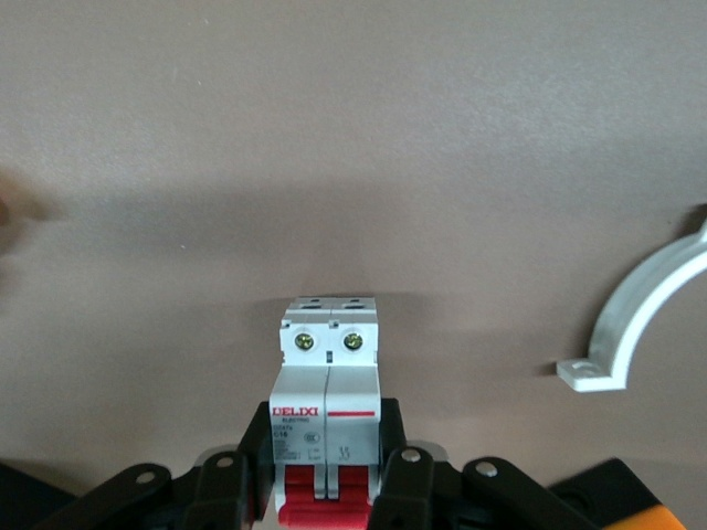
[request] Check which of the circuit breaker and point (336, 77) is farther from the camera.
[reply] point (336, 77)
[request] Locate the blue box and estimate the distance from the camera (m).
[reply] Not visible.
